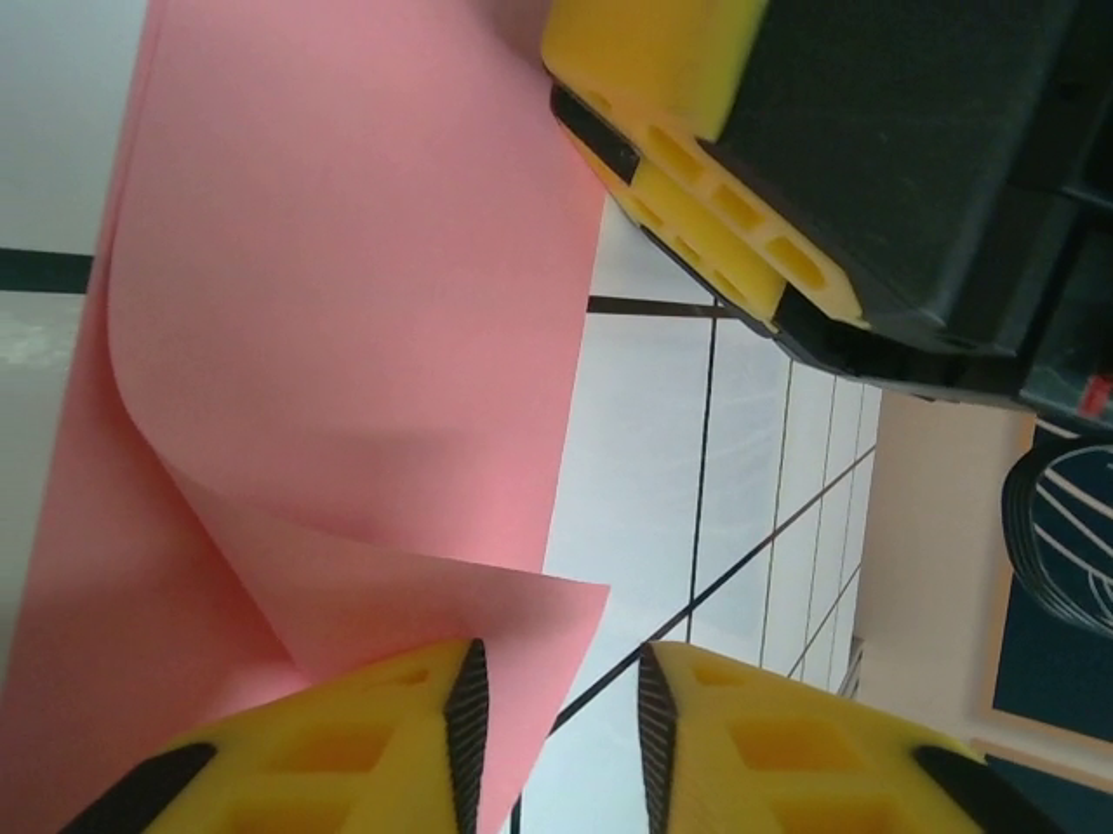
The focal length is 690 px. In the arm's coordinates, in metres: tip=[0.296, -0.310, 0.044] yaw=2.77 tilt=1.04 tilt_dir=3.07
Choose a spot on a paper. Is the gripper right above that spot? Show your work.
Paper: at (348, 315)
Where the gripper would land: (379, 608)
Error right in the image ≈ -0.002 m
Error up in the image ≈ 0.047 m
Image right, in the arm's axes = (cos(yaw), sin(yaw)) = (cos(2.77), sin(2.77)) = (-0.932, 0.363)
Image up, in the arm's axes = (-sin(yaw), cos(yaw)) = (-0.363, -0.932)
Move = error right × image right + error up × image up = -0.002 × (-0.932, 0.363) + 0.047 × (-0.363, -0.932) = (-0.015, -0.045) m
New position = tip + move = (0.296, -0.310) + (-0.015, -0.045) = (0.281, -0.355) m
Length of the move = √((-0.015)² + (-0.045)²) = 0.047 m
Lined up (within 0.02 m)? 0.047 ≥ 0.02, so no
